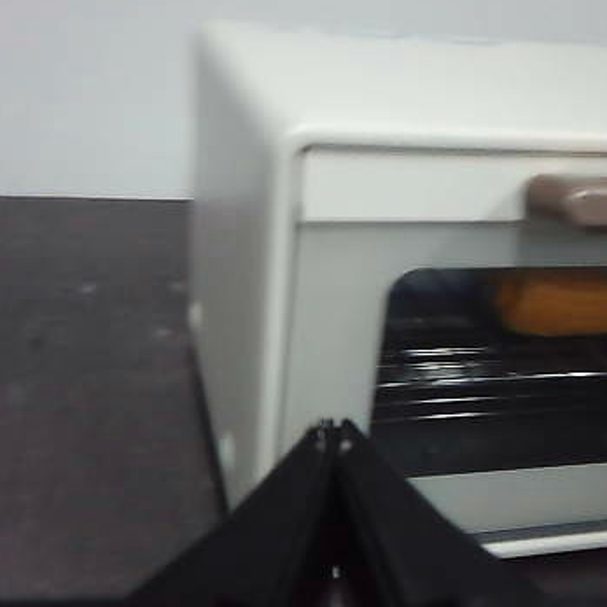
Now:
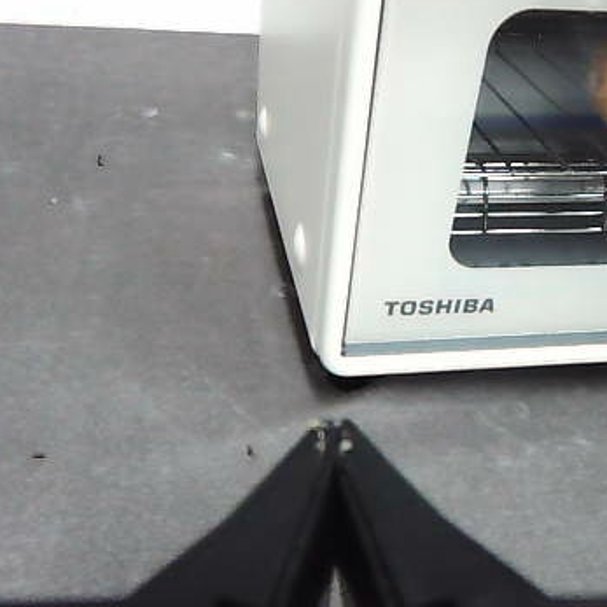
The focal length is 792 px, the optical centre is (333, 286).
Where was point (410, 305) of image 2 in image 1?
hidden
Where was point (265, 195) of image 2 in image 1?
[195, 377]
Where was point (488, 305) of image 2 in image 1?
hidden
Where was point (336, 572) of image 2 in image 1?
on the gripper
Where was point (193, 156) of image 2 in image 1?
[129, 335]
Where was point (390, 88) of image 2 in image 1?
[303, 334]
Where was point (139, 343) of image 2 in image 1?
[70, 547]
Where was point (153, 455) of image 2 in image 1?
out of view
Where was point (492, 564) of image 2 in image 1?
on the gripper
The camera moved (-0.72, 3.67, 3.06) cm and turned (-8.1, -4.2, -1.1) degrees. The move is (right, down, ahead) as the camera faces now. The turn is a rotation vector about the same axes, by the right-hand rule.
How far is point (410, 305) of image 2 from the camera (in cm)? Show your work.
Match in image 1: hidden, so can't triangulate
Estimated depth: about 28.0 cm
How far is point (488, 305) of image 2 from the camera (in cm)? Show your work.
Match in image 1: hidden, so can't triangulate
Estimated depth: about 28.6 cm
